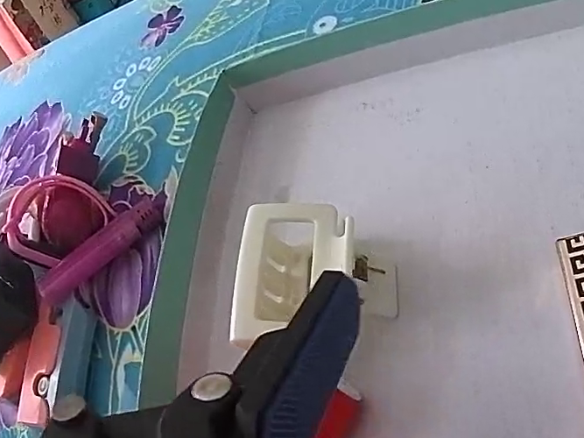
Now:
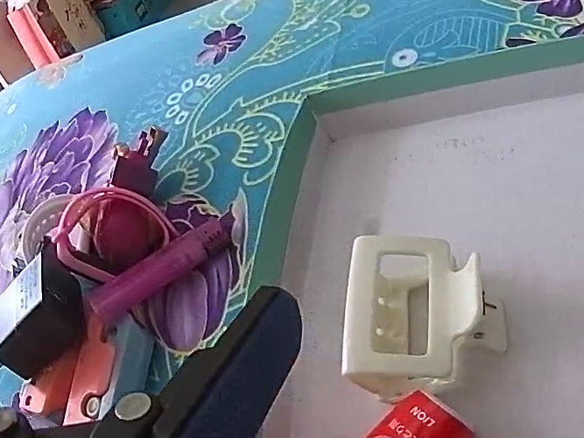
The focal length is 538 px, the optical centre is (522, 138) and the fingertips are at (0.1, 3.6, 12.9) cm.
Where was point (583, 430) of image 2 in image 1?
[472, 401]
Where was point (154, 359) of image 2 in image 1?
[96, 337]
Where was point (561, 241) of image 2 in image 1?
[459, 201]
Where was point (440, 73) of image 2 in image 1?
[349, 36]
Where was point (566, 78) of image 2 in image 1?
[478, 32]
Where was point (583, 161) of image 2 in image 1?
[489, 117]
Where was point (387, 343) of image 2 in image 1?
[284, 310]
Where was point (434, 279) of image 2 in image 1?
[318, 244]
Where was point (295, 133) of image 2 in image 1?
[210, 109]
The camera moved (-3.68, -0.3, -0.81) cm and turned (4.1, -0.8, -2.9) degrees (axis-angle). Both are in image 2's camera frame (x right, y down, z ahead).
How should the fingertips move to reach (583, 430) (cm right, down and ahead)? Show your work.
Match in image 1: (472, 401)
Lens distortion: too large to triangulate
Depth by eye ~ 15.0 cm
Right of the camera ~ 1.9 cm
Down from the camera ~ 9.1 cm
Offset = (right, down, depth) - fingertips = (1.9, 9.1, 15.0) - (0.1, 3.6, 12.9) = (1.8, 5.5, 2.1) cm
Between the fingers? no
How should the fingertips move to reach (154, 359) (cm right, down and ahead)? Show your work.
Match in image 1: (96, 337)
Lens distortion: too large to triangulate
Depth by eye ~ 18.7 cm
Right of the camera ~ -16.7 cm
Down from the camera ~ 10.1 cm
Offset = (right, down, depth) - fingertips = (-16.7, 10.1, 18.7) - (0.1, 3.6, 12.9) = (-16.8, 6.5, 5.8) cm
Between the fingers? no
